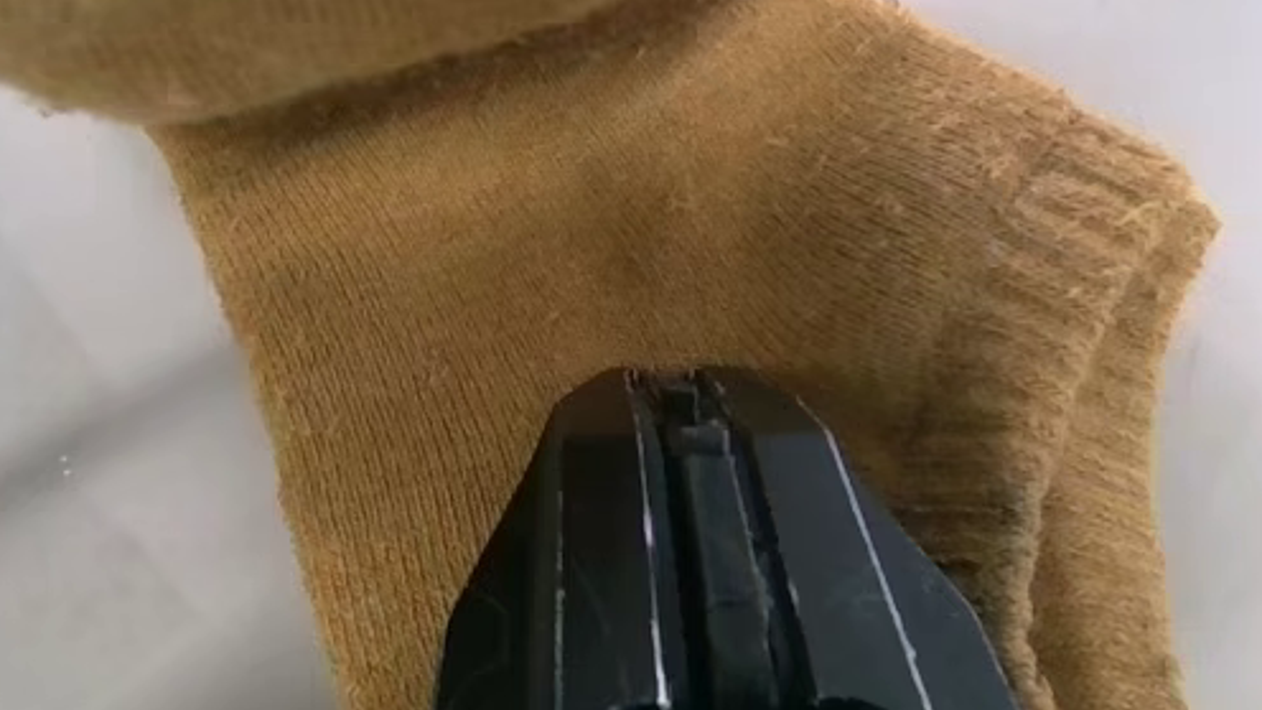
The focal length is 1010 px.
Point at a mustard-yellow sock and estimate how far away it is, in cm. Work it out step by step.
Location: (510, 123)
Edges: (280, 499), (968, 48)
Size in the image = √((968 − 280)² + (499 − 48)²) = 823 px
Actual size ≈ 7.8 cm
Depth = focal length × actual size ÷ size in the image = 1010 × 7.8 ÷ 823 = 9.6 cm
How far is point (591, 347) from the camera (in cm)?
9.9
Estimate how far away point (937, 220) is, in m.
0.09
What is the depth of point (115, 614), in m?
0.10
